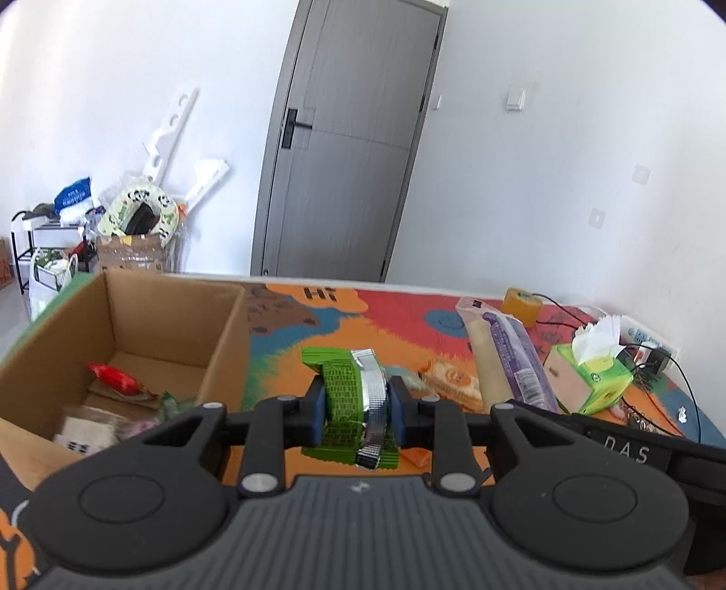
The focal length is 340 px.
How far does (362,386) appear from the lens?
0.13 m

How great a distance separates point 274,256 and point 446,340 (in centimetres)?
159.8

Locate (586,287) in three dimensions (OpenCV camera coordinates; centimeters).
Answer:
(64.7, -4.7, 80.8)

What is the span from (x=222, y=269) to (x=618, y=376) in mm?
1917

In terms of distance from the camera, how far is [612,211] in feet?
2.33

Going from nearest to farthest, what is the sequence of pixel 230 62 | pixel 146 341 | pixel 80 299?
pixel 80 299
pixel 146 341
pixel 230 62

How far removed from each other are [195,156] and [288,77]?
64.2 cm

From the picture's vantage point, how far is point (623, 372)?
1.183 ft

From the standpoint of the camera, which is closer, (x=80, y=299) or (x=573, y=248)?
(x=80, y=299)

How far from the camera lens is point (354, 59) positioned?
149.5 cm

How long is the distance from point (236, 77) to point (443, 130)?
111.9 cm

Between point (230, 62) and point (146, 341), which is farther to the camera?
point (230, 62)

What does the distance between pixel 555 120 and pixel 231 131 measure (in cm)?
150.0

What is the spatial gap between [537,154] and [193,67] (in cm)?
165.9

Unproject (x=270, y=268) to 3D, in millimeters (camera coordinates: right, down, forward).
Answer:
(-524, -210, 1943)

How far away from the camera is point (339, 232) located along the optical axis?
1964 millimetres

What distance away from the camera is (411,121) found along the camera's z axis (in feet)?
5.74

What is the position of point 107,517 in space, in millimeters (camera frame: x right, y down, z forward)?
(-46, 39, 39)

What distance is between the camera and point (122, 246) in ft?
4.29

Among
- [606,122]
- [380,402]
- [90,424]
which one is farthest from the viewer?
[606,122]

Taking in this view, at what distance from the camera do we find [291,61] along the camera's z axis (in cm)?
141.5

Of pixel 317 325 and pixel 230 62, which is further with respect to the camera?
pixel 230 62

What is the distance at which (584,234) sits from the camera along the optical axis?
813mm
